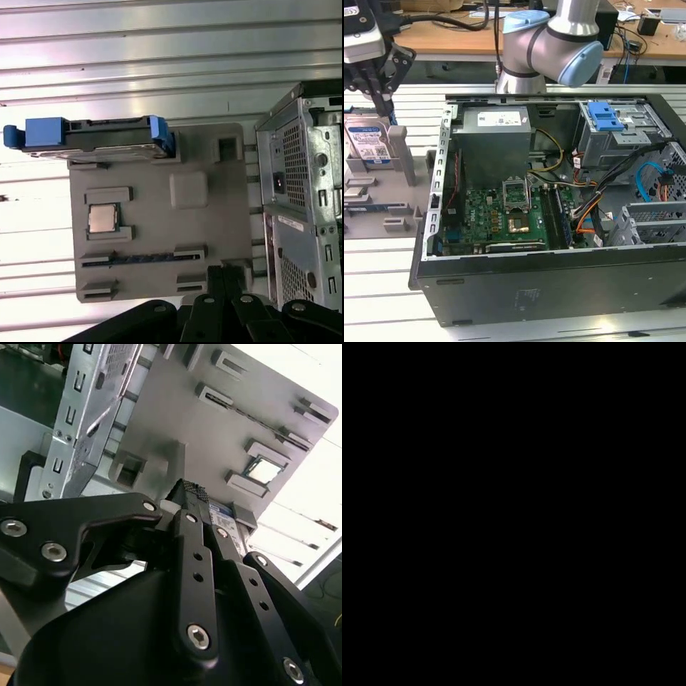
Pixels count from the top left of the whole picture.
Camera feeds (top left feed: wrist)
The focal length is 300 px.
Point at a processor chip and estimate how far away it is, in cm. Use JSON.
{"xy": [104, 219], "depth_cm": 35.5}
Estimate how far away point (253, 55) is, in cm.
38.7
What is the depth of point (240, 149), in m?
0.339
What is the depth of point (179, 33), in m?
0.386
